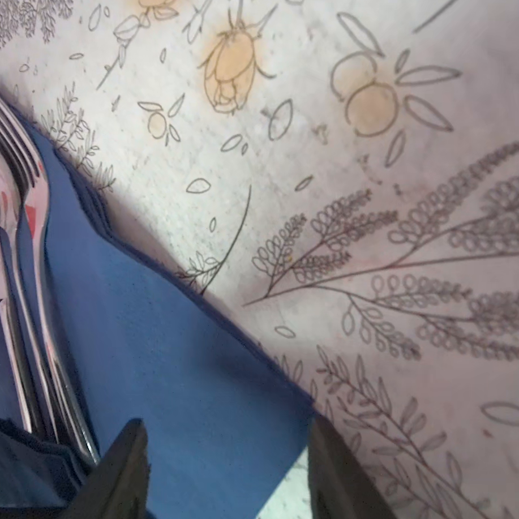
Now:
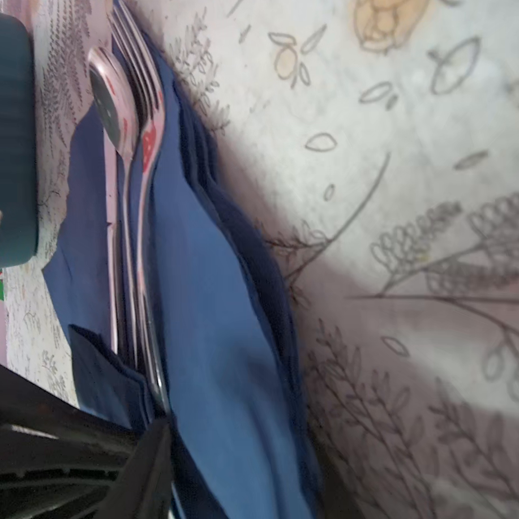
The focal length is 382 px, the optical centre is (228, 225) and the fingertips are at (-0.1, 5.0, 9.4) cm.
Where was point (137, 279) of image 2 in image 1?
[44, 349]
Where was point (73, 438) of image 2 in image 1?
out of view
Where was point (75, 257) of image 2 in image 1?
out of view
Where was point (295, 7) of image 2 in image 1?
[156, 81]
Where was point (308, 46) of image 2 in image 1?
[173, 111]
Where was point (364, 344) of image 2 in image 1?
[263, 339]
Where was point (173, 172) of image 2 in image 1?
[77, 231]
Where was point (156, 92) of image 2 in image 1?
[35, 161]
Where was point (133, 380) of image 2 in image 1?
[55, 454]
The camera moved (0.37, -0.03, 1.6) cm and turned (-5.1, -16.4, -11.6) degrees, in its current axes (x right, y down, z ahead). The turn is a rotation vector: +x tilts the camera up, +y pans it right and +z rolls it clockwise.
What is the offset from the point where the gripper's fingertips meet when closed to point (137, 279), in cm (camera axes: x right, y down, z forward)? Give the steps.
In image 1: (44, 349)
Lens distortion: small
Without the rotation = (44, 349) rotated by (5.1, 16.4, 11.6) degrees = (152, 278)
Disparity in x = 152 - 137 = 15 px
Pixels from centre = 152 - 228 = -76 px
Depth = (focal length × move right - pixels from centre × move ahead) / disparity = (382 × 0.37 - (-76) × 1.6) / 15 = (141.34 - (-121.6)) / 15 = 262.94 / 15 = 17.5 cm
Right of the camera ≈ -4.2 cm
Down from the camera ≈ 2.3 cm
Offset = (right, down, depth) - fingertips = (-4.2, 2.3, 17.5) - (-0.1, 5.0, 9.4) = (-4.1, -2.7, 8.1) cm
Between the fingers? no
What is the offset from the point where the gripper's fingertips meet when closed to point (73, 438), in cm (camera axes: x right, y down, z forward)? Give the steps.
In image 1: out of view, so can't triangulate
Depth by eye ≈ 14.9 cm
Right of the camera ≈ -6.1 cm
Down from the camera ≈ 7.8 cm
Offset = (right, down, depth) - fingertips = (-6.1, 7.8, 14.9) - (-0.1, 5.0, 9.4) = (-6.0, 2.8, 5.5) cm
Between the fingers? no
